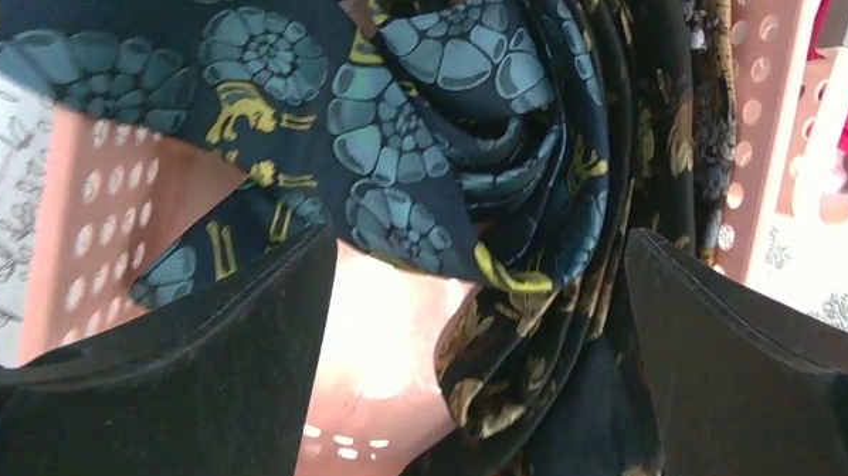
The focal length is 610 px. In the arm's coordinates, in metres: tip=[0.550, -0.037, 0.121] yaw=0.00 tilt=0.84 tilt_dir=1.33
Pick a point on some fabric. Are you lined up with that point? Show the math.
Fabric: pixel (474, 132)
Spot straight below the gripper: (441, 210)
Offset right in the image ~ 0.013 m
Offset up in the image ~ 0.026 m
Image right, in the arm's axes = (cos(yaw), sin(yaw)) = (cos(0.00), sin(0.00)) = (1.000, 0.000)
Image up, in the arm's axes = (-sin(yaw), cos(yaw)) = (0.000, 1.000)
Move = offset right * image right + offset up * image up = 0.013 * (1.000, 0.000) + 0.026 * (0.000, 1.000) = (0.013, 0.026) m
Target = tip + move = (0.550, -0.037) + (0.013, 0.026) = (0.563, -0.011) m
Length of the move = sqrt(0.013**2 + 0.026**2) = 0.029 m
Lined up (within 0.02 m)? 0.029 >= 0.02, so no
